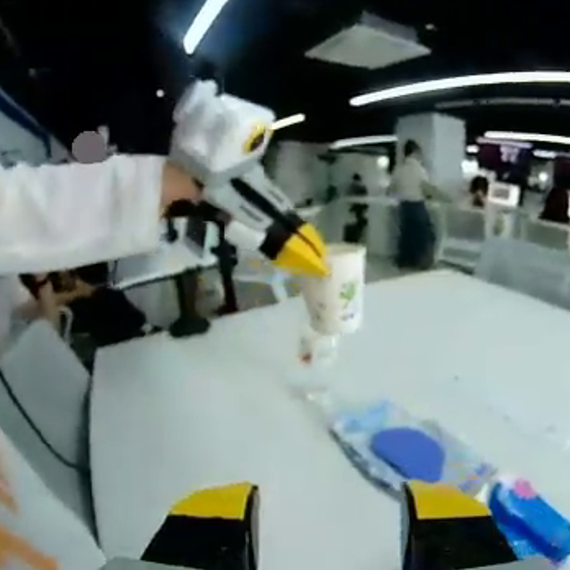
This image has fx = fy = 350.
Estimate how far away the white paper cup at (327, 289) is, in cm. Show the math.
Physical span ≈ 5.8 cm
Edges: (302, 289), (362, 289)
Span in pixels = 362 − 302 = 60 px
Depth = focal length × physical span / span in pixels = 350 × 5.8 / 60 = 33.8 cm
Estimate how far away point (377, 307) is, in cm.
89.2
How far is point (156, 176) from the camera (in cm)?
25.8
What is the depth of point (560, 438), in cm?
40.9
